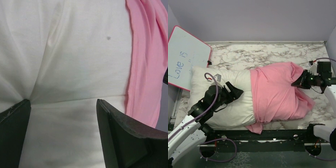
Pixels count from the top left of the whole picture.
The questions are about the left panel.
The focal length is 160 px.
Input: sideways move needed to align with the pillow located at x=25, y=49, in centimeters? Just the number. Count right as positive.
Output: -2.9
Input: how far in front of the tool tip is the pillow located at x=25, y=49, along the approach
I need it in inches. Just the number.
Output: 0.8
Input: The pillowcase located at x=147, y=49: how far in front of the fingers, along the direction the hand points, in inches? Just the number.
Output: 3.0
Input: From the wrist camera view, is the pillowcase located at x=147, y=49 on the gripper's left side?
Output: no
